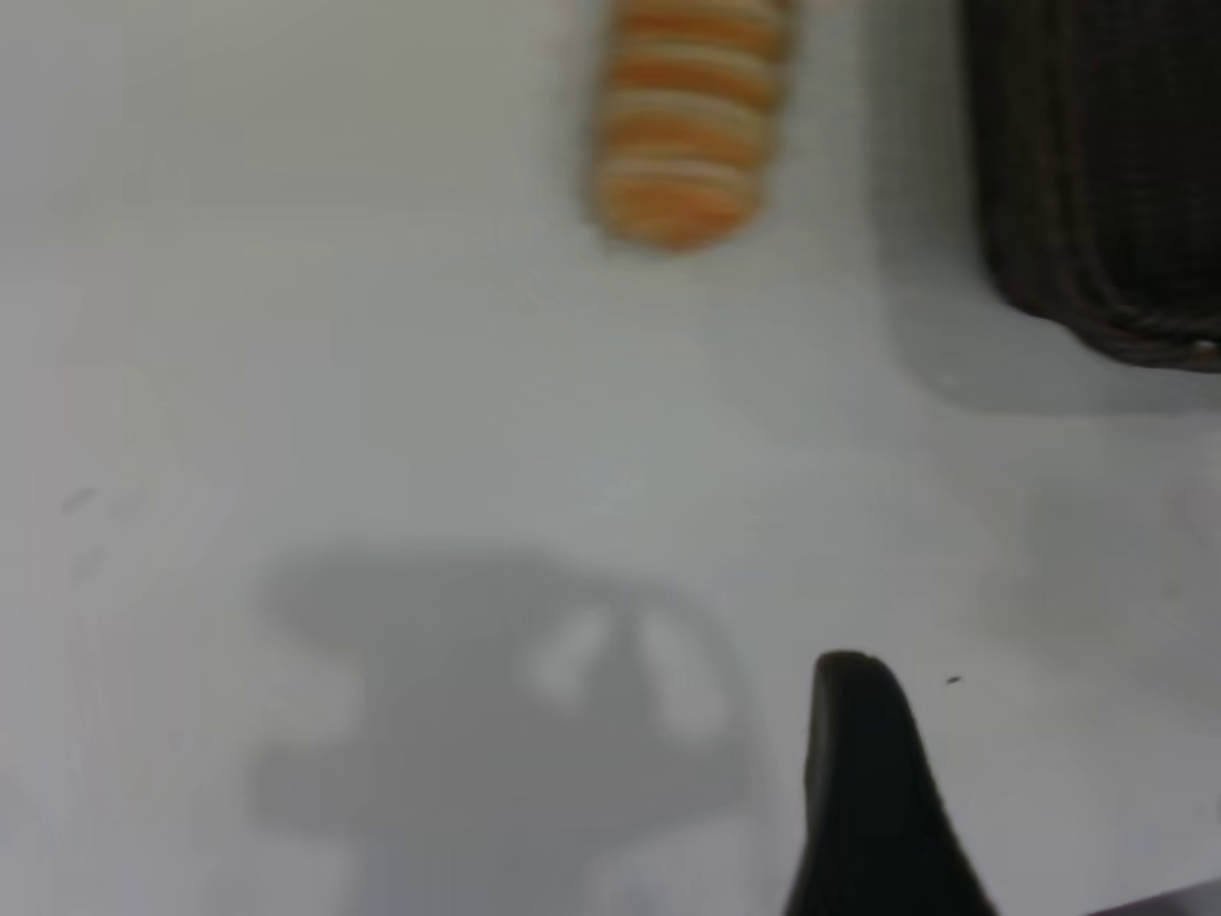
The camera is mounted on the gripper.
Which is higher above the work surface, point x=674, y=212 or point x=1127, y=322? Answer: point x=1127, y=322
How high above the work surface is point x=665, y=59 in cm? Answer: 4cm
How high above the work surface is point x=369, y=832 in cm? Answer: 0cm
